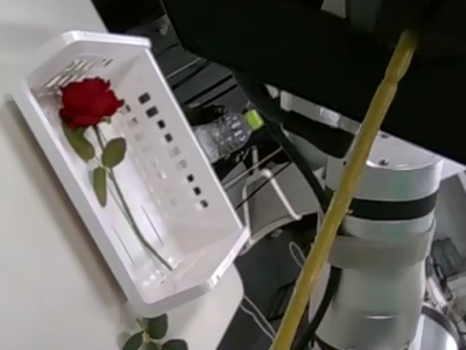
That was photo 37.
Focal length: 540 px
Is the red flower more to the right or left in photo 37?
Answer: left
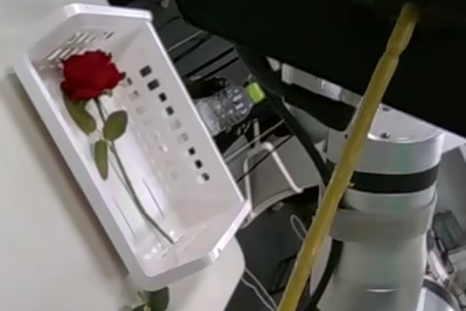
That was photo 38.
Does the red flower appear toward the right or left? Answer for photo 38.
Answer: left
